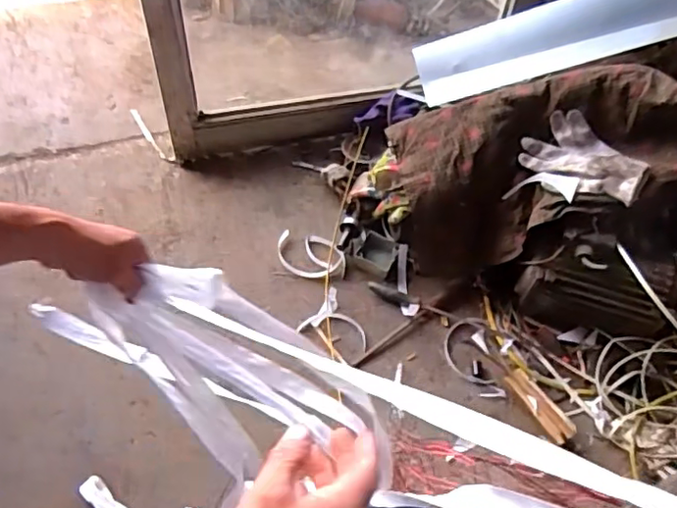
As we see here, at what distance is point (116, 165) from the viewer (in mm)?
1279

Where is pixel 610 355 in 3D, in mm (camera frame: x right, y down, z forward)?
(465, 173, 1008)

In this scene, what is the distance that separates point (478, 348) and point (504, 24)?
0.582m

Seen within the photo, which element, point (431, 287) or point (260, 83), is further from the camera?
point (260, 83)

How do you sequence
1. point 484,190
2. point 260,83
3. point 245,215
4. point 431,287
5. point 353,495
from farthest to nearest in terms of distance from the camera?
1. point 260,83
2. point 245,215
3. point 431,287
4. point 484,190
5. point 353,495

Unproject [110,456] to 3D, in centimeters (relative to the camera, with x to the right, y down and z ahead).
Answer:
(-34.6, 30.7, 89.4)

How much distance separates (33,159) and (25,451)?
2.164 feet

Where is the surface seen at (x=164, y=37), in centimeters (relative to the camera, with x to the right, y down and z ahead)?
(-31.0, -38.5, 105.0)

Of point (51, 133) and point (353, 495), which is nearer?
point (353, 495)

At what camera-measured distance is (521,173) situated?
98.1cm

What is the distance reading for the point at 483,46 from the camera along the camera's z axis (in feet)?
3.463

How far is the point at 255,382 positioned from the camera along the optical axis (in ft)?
2.164

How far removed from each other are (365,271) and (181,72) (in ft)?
1.657

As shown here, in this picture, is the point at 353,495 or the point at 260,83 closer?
the point at 353,495

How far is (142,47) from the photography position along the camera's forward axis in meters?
1.511

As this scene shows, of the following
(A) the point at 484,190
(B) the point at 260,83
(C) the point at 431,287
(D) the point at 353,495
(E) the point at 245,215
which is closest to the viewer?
(D) the point at 353,495

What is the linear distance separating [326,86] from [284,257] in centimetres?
50.8

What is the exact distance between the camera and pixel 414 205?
1011 millimetres

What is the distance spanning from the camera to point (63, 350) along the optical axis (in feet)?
3.263

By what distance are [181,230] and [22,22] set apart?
2.864ft

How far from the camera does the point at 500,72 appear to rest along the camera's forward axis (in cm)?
103.6

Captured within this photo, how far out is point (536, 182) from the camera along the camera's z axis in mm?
967

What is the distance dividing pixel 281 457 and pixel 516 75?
885mm
